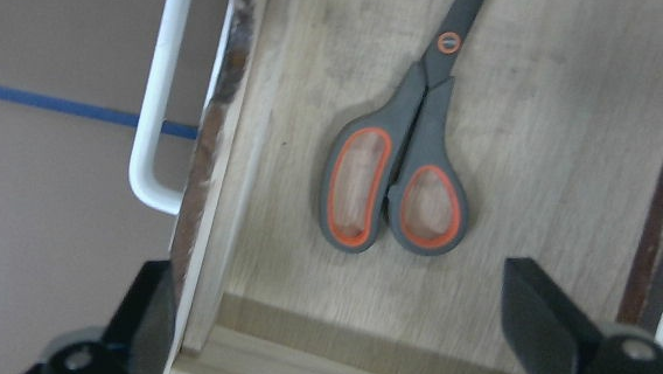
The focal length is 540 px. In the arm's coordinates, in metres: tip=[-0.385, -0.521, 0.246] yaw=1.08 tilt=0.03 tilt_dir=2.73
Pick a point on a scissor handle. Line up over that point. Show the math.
Scissor handle: at (365, 150)
Where the gripper would land: (317, 211)
Gap right in the picture: about 0.025 m
Gap up in the picture: about 0.032 m
Picture right, in the arm's axes = (cos(yaw), sin(yaw)) = (cos(1.08), sin(1.08)) = (0.471, 0.882)
Picture up, in the arm's axes = (-sin(yaw), cos(yaw)) = (-0.882, 0.471)
Move = gap right * picture right + gap up * picture up = 0.025 * (0.471, 0.882) + 0.032 * (-0.882, 0.471) = (-0.016, 0.037) m
Target = tip + move = (-0.385, -0.521) + (-0.016, 0.037) = (-0.401, -0.484) m
Length of the move = sqrt((-0.016)^2 + 0.037^2) = 0.040 m
Lined up before the move (within 0.02 m)? 0.040 >= 0.02, so no
